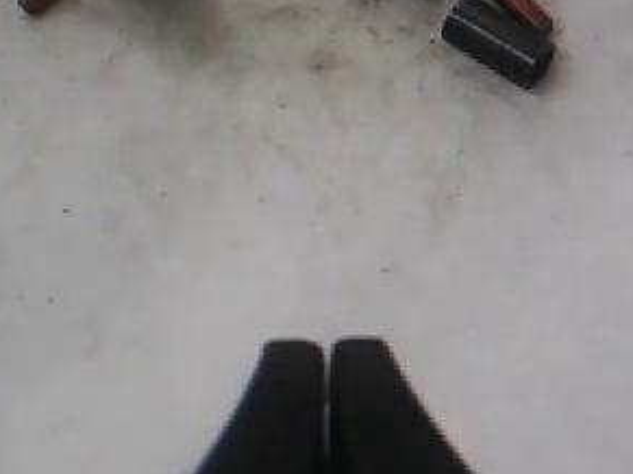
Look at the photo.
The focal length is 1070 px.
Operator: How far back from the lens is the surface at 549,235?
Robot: 33.6 cm
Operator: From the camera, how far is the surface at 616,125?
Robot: 33.8 cm
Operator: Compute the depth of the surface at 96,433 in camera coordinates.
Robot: 36.3 cm
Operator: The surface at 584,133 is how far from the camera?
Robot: 34.0 cm
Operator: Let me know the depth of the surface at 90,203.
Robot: 38.1 cm
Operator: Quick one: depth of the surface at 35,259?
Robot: 38.2 cm
